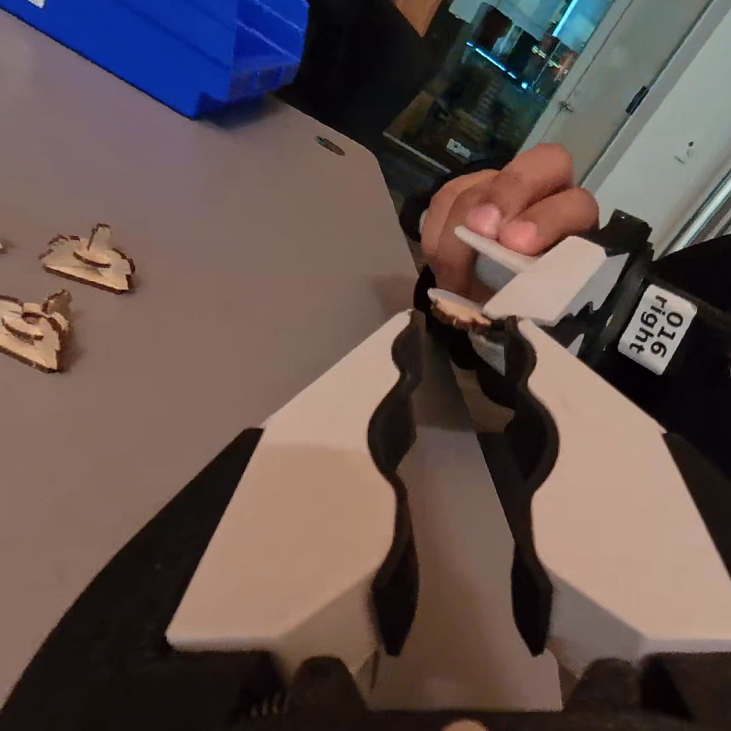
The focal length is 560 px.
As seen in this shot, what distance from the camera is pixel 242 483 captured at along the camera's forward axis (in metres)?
0.089

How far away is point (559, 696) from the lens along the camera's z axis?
0.641 ft

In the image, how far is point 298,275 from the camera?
0.359m

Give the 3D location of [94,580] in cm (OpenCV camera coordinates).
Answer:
(-3.2, 2.7, 7.7)

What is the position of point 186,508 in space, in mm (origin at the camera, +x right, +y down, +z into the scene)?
(-24, 21, 86)

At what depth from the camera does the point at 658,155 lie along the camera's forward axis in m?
2.607

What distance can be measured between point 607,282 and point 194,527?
7.27 inches

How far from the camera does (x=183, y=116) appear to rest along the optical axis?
46.9cm

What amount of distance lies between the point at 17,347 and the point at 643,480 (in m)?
0.208

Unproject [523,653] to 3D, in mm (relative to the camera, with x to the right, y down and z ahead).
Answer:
(62, 111, 204)

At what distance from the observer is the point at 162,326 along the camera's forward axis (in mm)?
263

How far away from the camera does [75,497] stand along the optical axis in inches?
7.25

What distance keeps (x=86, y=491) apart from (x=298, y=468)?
0.122 m

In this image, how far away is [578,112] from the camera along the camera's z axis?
3272 mm

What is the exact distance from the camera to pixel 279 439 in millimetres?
97
